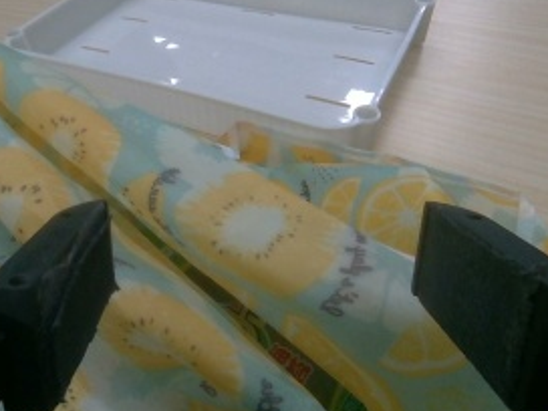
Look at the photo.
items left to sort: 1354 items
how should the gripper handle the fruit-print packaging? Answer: grip it gently but securely, since it looks soft and could crumple or slip.
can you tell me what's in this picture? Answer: two dark gripper fingers are over some shiny, fruit-patterned packaging in pale blue and yellow, with a white plastic tray behind it on a light wooden surface.
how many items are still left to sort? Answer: 1354 items
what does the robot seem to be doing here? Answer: probably picking up a fruit-patterned package
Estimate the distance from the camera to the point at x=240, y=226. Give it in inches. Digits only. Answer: 5.1
